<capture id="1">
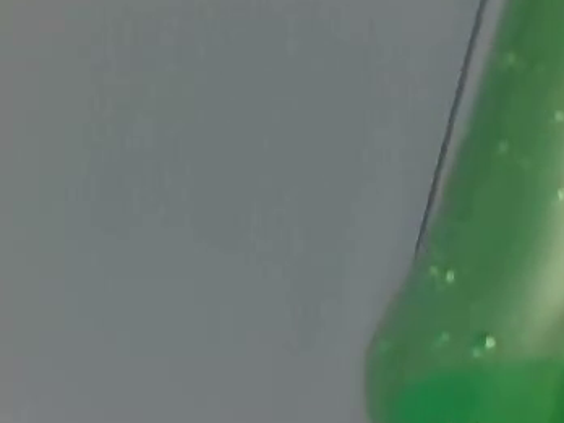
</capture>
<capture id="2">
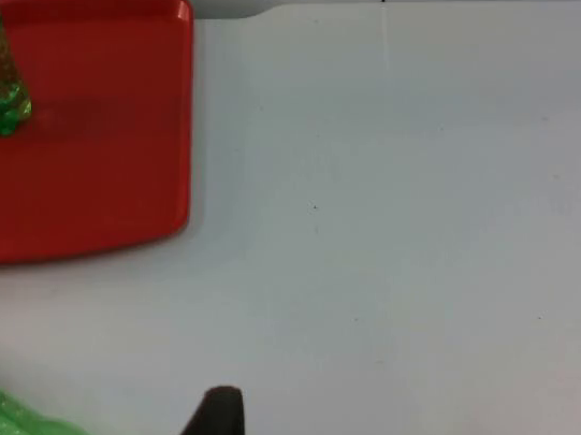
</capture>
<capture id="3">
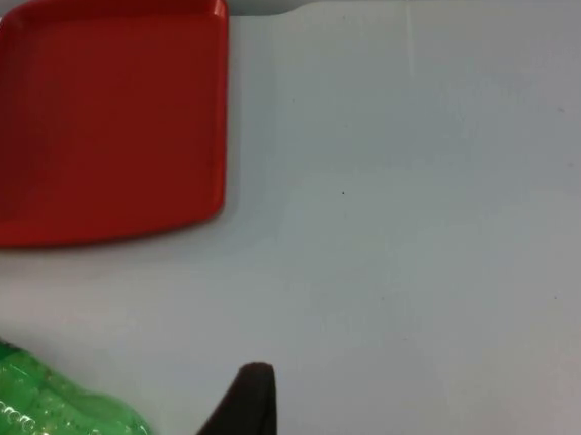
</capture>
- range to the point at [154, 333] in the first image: 43.7 cm
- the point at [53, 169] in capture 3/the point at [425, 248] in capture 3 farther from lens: the point at [53, 169] in capture 3
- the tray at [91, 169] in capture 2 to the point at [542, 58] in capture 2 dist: 44.3 cm
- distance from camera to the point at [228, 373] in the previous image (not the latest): 42.9 cm
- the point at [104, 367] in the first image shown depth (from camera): 43.5 cm
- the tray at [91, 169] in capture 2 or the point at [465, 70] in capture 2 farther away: the point at [465, 70] in capture 2
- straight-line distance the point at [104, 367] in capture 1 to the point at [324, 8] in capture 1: 18.0 cm
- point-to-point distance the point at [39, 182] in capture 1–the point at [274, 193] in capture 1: 10.0 cm
